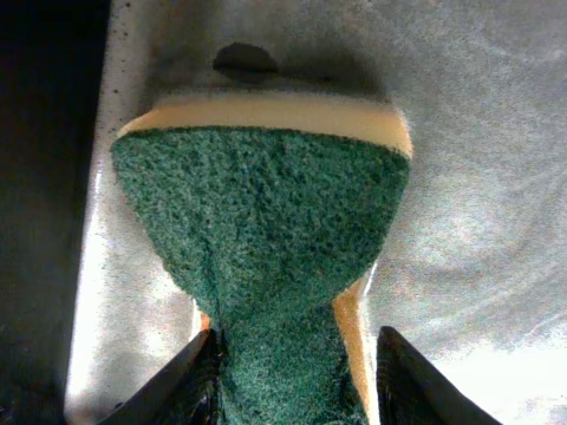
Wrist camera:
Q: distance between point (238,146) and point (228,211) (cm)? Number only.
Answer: 1.4
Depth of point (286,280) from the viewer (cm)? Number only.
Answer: 8.5
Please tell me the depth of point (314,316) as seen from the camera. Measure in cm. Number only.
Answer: 9.0
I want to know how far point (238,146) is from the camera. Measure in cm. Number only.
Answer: 7.4
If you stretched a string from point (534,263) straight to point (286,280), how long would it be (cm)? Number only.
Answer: 7.0
